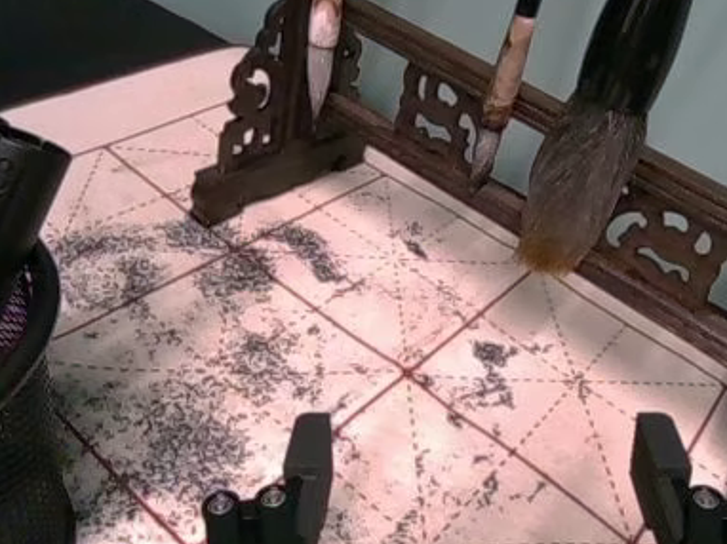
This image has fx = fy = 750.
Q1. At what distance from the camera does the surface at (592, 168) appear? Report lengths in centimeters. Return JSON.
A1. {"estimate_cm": 21.9}

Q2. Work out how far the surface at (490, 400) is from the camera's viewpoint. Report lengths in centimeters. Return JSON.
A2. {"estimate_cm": 28.5}

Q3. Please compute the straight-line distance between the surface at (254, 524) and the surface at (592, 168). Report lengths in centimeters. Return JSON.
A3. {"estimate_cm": 14.0}

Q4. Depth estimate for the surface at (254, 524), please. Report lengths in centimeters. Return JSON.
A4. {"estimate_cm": 14.2}

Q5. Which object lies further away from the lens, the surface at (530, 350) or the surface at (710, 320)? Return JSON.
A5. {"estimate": "surface at (530, 350)"}

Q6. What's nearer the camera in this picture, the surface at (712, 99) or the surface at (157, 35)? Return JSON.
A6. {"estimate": "surface at (712, 99)"}

